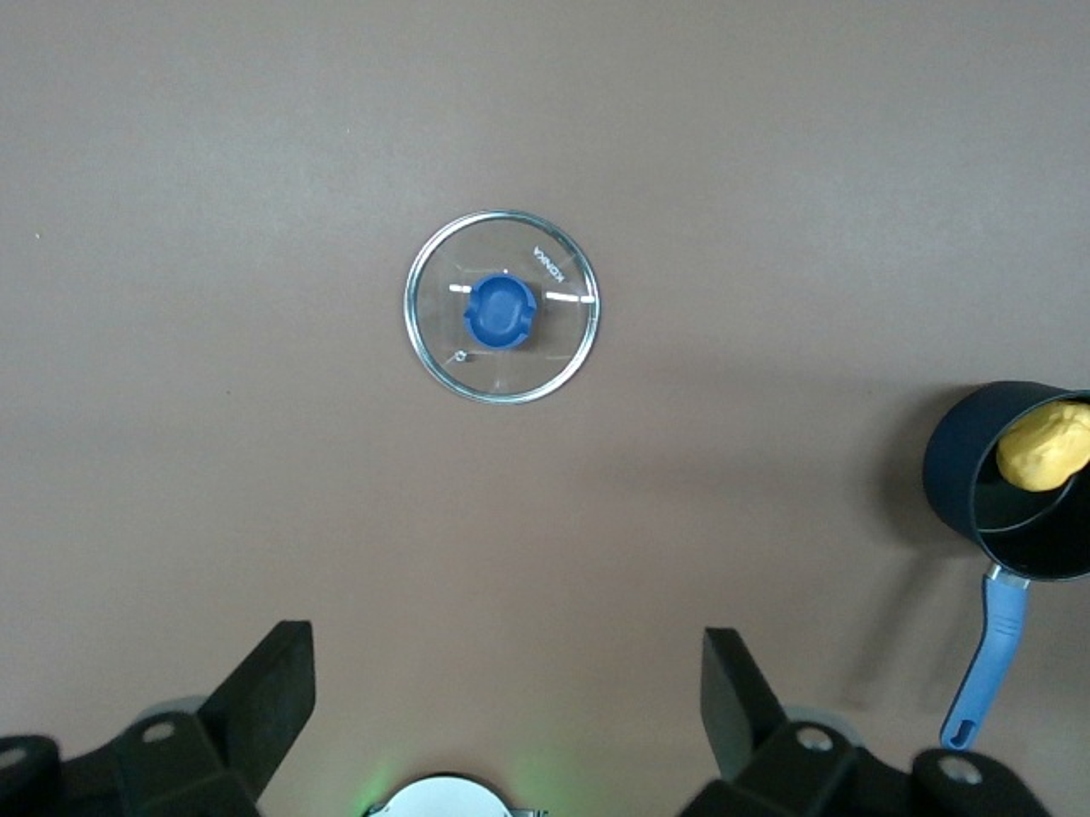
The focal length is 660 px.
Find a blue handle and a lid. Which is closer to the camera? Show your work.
Blue handle: at (1005, 591), depth ≈ 58.0 cm
Lid: at (501, 293), depth ≈ 52.3 cm
Depths: 52.3 < 58.0
Closer to the camera: lid
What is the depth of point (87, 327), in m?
0.59
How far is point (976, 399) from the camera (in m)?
0.61
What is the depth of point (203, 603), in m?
0.65
